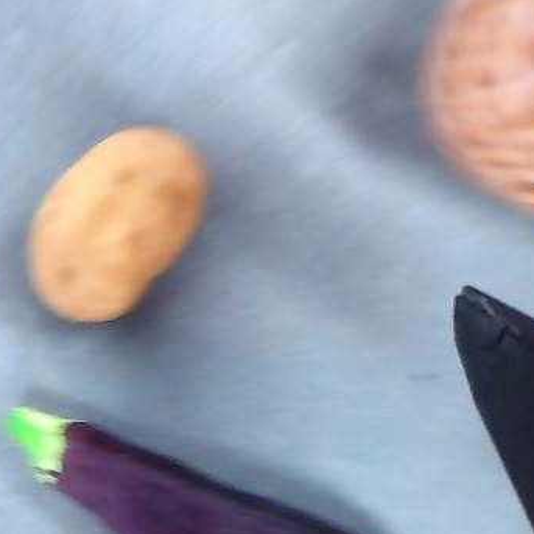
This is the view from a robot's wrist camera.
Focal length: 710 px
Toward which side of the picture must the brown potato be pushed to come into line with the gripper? Right
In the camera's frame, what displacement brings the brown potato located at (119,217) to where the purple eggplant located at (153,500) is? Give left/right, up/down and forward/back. 17 millimetres right, 106 millimetres down and 28 millimetres back
